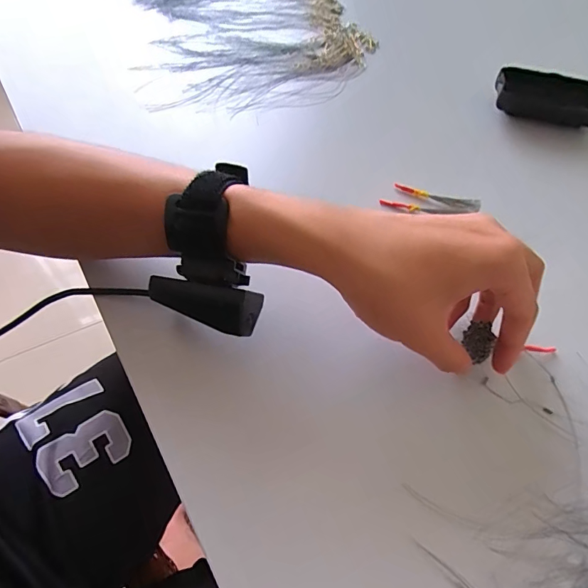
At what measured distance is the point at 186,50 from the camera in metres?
0.456

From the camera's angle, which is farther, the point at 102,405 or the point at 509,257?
the point at 102,405

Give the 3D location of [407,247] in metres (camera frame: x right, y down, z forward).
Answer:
(0.059, -0.024, 0.227)

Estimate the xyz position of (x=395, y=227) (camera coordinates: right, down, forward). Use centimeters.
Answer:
(5.4, -3.5, 23.1)

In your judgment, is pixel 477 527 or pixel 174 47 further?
pixel 174 47

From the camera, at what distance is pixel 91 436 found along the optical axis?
435 mm

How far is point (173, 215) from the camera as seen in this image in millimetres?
235

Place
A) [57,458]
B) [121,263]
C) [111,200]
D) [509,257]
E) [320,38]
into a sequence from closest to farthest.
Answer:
1. [509,257]
2. [111,200]
3. [121,263]
4. [57,458]
5. [320,38]

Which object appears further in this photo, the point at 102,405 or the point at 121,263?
the point at 102,405

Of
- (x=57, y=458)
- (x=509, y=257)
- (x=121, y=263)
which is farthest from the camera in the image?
(x=57, y=458)

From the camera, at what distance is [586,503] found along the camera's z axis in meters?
0.258

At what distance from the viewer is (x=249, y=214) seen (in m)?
0.227

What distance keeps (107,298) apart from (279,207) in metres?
0.155

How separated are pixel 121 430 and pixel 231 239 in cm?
31.4

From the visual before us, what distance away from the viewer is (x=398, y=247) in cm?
22.7

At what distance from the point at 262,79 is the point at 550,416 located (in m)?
0.394

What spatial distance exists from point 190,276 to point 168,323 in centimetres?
5.1

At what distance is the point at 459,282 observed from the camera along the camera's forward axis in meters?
0.227

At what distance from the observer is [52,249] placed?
0.286 meters

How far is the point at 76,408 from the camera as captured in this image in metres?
0.447

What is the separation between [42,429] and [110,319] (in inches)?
8.78

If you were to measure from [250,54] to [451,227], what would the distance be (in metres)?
0.337

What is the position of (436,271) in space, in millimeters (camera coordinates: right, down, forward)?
(74, -11, 225)
